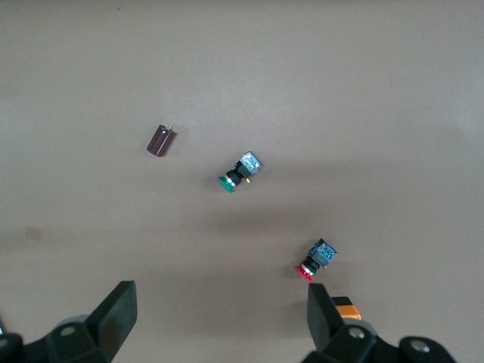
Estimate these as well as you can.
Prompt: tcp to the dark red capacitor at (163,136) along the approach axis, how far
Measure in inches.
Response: 14.3 in along the approach axis.

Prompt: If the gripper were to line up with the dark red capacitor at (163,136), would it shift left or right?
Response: Easy: left.

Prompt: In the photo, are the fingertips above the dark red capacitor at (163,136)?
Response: No.

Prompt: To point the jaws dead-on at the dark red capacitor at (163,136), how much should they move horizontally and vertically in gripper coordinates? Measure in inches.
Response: It's 5.0 in left and 3.9 in up in the gripper's frame.

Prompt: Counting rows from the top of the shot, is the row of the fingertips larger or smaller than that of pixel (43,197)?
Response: The row number is larger for the fingertips.

